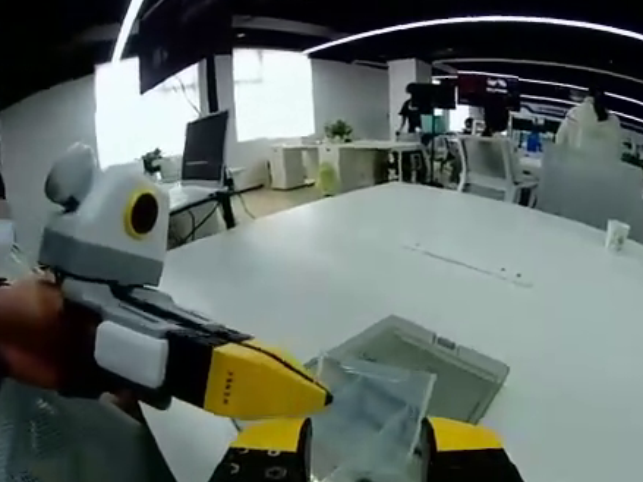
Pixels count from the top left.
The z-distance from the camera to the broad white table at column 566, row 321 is 35.1 centimetres.
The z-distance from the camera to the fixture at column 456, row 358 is 30.1 centimetres.
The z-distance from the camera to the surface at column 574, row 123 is 149.7 centimetres.
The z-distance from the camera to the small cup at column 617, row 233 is 54.2 centimetres.
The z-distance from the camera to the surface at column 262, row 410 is 10.2 centimetres.
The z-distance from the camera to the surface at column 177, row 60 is 76.3 centimetres.
